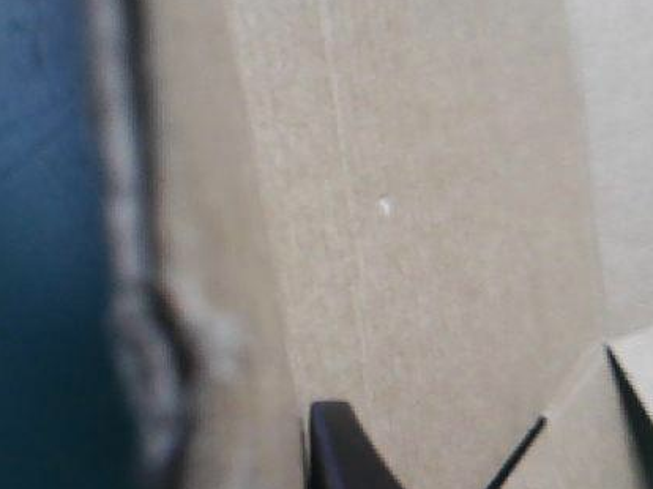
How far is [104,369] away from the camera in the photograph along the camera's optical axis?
0.248 meters

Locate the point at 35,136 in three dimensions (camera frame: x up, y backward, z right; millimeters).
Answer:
(34, -243, -91)

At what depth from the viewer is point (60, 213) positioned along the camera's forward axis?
0.244 metres

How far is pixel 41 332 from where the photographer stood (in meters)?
0.244

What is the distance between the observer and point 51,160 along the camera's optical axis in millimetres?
244

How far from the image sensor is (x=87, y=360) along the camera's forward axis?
24.7cm

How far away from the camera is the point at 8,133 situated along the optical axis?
0.789 feet

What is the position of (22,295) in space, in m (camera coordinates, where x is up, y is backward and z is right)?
(-0.016, -0.242, -0.095)

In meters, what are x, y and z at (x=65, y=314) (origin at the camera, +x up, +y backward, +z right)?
(-0.022, -0.245, -0.083)

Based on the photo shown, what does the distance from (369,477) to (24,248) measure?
0.598 ft

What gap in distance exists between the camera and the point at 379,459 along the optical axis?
0.096 metres

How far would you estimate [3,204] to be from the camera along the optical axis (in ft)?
0.789

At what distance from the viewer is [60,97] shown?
244mm
